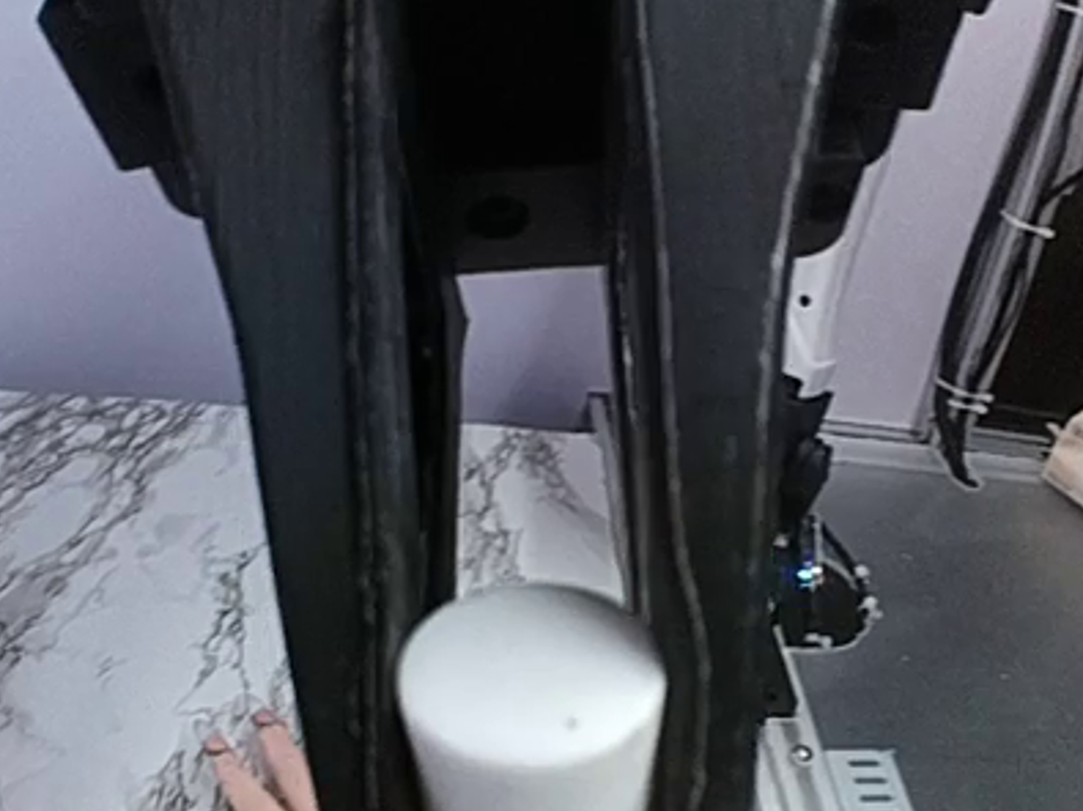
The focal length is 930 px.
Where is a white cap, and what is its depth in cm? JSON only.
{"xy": [533, 683], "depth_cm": 5.3}
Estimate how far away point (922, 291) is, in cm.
65.5
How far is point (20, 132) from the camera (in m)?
0.548
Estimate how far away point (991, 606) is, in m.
0.544
